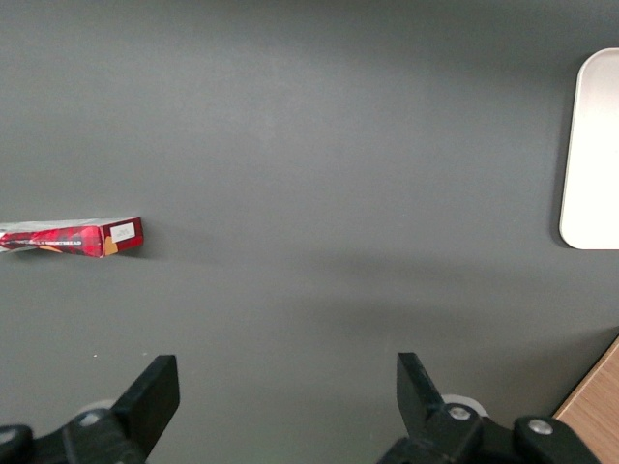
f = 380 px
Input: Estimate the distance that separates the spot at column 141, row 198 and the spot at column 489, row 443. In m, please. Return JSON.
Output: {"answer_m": 0.554}
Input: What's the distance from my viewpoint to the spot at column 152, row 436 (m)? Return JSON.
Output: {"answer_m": 0.126}
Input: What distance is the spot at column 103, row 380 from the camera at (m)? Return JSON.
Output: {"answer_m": 0.612}
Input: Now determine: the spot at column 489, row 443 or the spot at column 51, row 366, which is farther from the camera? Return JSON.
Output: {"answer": "spot at column 51, row 366"}
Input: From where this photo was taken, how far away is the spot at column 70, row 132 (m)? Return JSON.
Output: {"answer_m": 0.537}
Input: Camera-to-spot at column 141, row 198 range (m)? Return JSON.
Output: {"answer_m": 0.551}
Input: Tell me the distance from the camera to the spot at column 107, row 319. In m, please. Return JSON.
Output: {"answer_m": 0.591}
